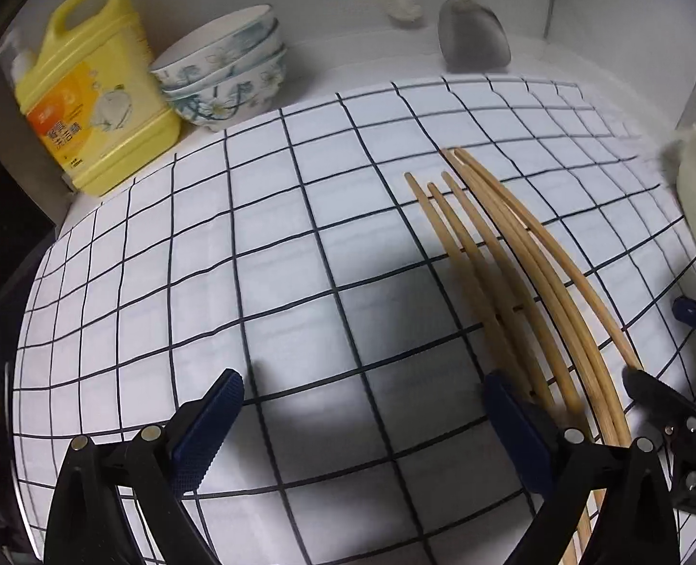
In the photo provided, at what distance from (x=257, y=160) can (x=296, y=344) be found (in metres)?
0.132

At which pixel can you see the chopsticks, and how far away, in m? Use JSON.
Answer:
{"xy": [515, 276], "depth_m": 0.127}

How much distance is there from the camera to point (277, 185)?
0.174 m

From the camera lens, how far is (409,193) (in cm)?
16.0

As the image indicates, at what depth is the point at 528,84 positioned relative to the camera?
200mm

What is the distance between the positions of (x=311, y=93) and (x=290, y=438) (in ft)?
0.935

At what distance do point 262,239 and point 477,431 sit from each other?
14.1cm

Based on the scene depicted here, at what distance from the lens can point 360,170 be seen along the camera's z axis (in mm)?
173

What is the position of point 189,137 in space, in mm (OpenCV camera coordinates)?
(-160, -145, 238)

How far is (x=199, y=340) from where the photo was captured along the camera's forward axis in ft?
0.432

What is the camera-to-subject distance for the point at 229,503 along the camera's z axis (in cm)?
9.3

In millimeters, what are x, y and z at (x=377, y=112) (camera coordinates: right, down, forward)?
(20, -126, 192)

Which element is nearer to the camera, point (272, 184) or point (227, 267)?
point (227, 267)

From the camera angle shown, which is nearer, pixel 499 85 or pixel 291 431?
pixel 291 431

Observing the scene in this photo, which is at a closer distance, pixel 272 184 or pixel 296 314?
pixel 296 314

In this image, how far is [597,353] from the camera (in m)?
0.100

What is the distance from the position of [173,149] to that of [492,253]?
290 millimetres

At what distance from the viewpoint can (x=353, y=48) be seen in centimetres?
26.1
